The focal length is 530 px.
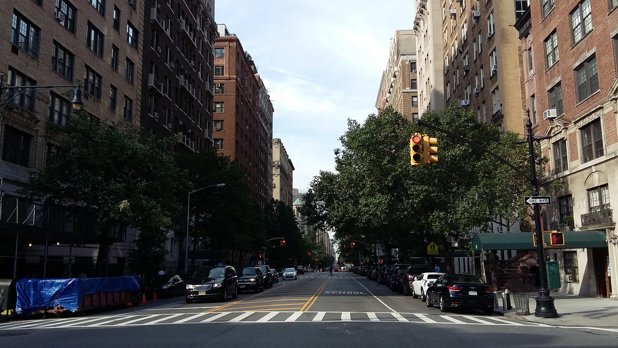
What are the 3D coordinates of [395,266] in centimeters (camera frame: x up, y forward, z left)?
(-669, 3844, -624)

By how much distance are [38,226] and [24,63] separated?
9838 mm

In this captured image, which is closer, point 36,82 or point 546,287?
point 546,287

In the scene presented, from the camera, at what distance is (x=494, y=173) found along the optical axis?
30156 millimetres

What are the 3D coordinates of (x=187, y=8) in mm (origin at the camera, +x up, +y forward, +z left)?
(18533, 59500, 13603)

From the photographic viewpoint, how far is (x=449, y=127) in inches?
1252

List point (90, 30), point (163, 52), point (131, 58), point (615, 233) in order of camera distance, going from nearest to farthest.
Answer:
point (615, 233) → point (90, 30) → point (131, 58) → point (163, 52)

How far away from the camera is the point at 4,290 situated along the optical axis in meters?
19.5

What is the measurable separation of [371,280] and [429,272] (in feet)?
113

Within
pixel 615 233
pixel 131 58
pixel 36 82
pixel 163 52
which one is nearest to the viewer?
pixel 615 233

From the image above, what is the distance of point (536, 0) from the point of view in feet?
105

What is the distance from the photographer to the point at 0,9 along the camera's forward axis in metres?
27.0

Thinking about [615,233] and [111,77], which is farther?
[111,77]

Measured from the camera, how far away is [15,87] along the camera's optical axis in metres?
20.1

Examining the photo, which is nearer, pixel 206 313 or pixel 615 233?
pixel 206 313

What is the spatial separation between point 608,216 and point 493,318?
1066 cm

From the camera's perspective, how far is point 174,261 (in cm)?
5631

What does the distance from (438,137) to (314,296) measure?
1190 centimetres

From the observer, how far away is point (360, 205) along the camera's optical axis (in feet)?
101

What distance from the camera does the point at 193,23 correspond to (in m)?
61.8

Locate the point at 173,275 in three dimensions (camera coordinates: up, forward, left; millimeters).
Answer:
(-6160, 32281, 8225)

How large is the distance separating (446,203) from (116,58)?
89.9 feet

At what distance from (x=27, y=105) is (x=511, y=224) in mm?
29994
